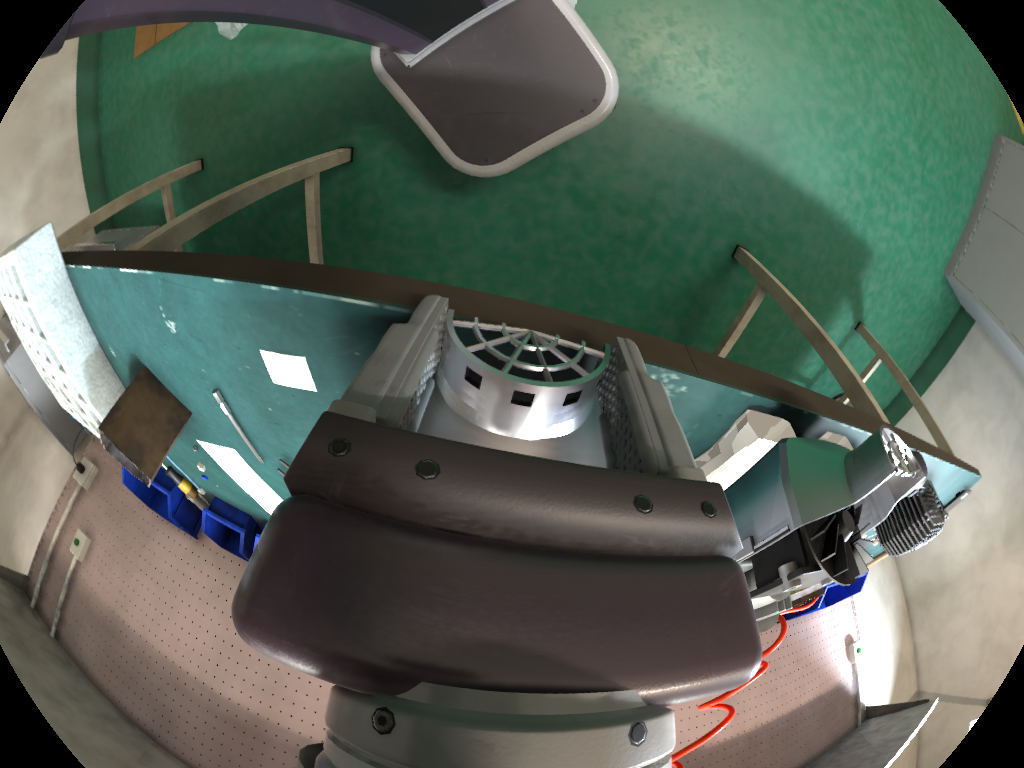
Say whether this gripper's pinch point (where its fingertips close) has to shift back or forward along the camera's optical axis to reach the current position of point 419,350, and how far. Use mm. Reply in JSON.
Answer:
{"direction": "back", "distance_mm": 45}

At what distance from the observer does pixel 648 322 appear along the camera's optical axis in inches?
43.70

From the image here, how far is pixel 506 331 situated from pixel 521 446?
48mm

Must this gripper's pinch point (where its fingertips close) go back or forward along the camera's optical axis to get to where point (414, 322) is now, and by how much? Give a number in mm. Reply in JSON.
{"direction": "back", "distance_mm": 33}

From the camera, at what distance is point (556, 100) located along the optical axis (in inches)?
19.70

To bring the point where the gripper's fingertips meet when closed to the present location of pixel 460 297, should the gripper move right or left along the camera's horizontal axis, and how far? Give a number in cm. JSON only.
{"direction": "left", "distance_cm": 3.4}

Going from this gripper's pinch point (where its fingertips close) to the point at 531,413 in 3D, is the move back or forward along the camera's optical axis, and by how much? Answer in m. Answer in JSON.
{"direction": "back", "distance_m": 0.020}

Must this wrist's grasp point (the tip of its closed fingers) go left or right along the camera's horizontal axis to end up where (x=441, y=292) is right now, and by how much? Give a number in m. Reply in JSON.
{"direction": "left", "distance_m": 0.044}

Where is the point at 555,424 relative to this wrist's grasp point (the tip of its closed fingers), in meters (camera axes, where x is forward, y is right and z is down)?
(-0.012, 0.011, 0.035)

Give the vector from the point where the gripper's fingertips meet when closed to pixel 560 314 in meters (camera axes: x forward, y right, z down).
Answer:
(0.034, 0.020, -0.020)

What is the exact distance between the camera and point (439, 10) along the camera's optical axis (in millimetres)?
299

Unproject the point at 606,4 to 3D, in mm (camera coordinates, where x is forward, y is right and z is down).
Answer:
(452, 231, -928)

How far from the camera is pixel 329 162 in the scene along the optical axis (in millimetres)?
691

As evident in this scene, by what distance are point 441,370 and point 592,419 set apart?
0.072 meters

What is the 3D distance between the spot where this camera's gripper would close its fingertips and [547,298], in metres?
0.980

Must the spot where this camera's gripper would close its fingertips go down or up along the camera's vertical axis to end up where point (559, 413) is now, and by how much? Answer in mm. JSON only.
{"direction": "down", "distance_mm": 30}

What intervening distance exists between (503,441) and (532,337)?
0.045m

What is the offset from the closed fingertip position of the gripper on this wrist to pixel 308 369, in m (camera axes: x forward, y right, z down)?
(0.042, -0.136, 0.009)

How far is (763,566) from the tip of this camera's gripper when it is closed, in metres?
0.209

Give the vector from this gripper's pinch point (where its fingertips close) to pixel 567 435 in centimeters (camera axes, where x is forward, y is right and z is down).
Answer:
(-0.6, 1.7, 4.0)
